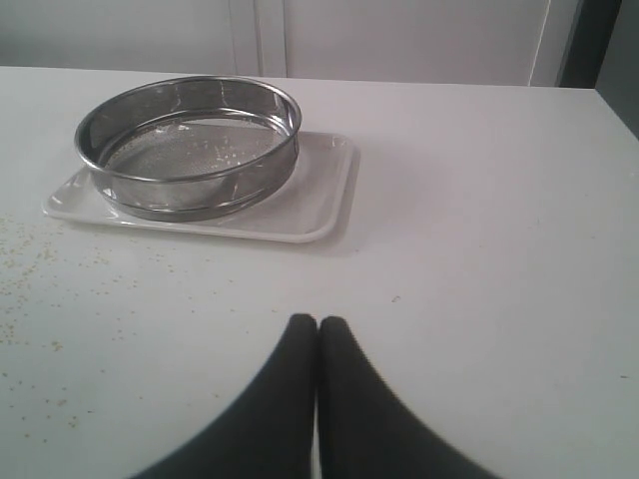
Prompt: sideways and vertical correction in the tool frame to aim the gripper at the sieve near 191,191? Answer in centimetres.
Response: 10.4 centimetres left; 5.2 centimetres down

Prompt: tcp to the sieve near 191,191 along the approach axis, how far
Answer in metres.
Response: 0.298 metres

